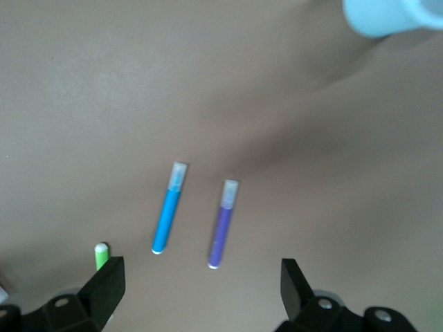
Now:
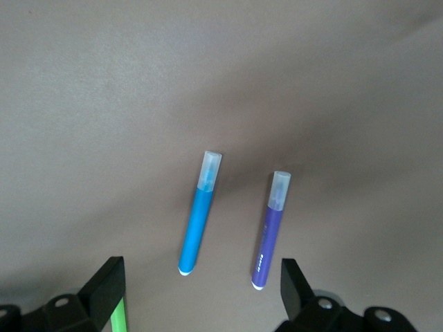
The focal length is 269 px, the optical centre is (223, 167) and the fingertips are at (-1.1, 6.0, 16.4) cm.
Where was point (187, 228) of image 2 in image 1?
[159, 218]
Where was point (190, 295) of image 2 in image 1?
[160, 270]
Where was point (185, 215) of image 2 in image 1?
[159, 209]
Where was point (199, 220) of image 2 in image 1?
[168, 213]
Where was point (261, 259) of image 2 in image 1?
[216, 245]
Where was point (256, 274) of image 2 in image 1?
[211, 256]
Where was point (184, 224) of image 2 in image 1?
[157, 214]
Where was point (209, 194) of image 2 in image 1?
[177, 193]
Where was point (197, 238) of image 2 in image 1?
[166, 226]
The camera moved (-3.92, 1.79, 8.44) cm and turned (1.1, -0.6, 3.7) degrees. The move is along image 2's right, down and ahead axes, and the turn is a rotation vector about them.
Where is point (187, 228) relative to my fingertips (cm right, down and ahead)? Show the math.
Same point in image 1: (159, 218)
Lens distortion: small
Without the rotation = (159, 218) rotated by (-1.1, 0.6, -3.7) degrees = (165, 227)
Parallax in x = 165 − 187 = -22 px
Pixels from centre = 165 − 223 = -58 px
Depth = (focal length × move right − pixels from centre × move ahead) ÷ parallax = (269 × (-3.92) − (-58) × 8.44) ÷ (-22) = (-1054.48 − (-489.52)) ÷ (-22) = -564.96 ÷ (-22) = 25.7 cm
Right of the camera = (x − centre x) × depth ÷ focal length = (187 − 223) × 25.7 ÷ 269 = -3.4 cm
Down from the camera = (y − centre y) × depth ÷ focal length = (228 − 167) × 25.7 ÷ 269 = 5.8 cm
From the fingertips = (right, down, depth) − fingertips = (-3.4, 5.8, 25.7) − (-1.1, 6.0, 16.4) = (-2.3, -0.2, 9.3) cm
Between the fingers? no
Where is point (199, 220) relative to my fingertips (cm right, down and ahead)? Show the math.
Same point in image 1: (168, 213)
Lens distortion: small
Without the rotation = (168, 213) rotated by (-1.1, 0.6, -3.7) degrees = (174, 222)
Parallax in x = 174 − 199 = -25 px
Pixels from centre = 174 − 223 = -49 px
Depth = (focal length × move right − pixels from centre × move ahead) ÷ parallax = (269 × (-3.92) − (-49) × 8.44) ÷ (-25) = (-1054.48 − (-413.56)) ÷ (-25) = -640.92 ÷ (-25) = 25.6 cm
Right of the camera = (x − centre x) × depth ÷ focal length = (199 − 223) × 25.6 ÷ 269 = -2.3 cm
Down from the camera = (y − centre y) × depth ÷ focal length = (220 − 167) × 25.6 ÷ 269 = 5.0 cm
From the fingertips = (right, down, depth) − fingertips = (-2.3, 5.0, 25.6) − (-1.1, 6.0, 16.4) = (-1.2, -1.0, 9.2) cm
Between the fingers? no
